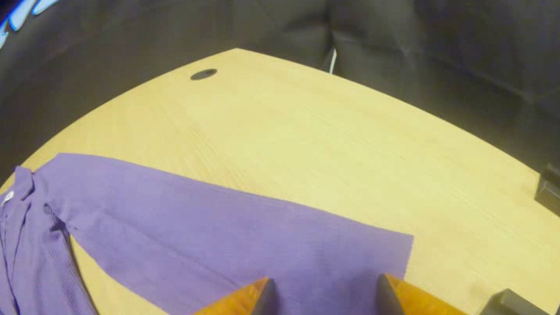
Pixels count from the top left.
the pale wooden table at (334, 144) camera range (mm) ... 231
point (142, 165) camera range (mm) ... 249
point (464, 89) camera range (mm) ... 399
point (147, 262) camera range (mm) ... 158
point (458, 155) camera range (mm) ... 199
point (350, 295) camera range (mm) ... 123
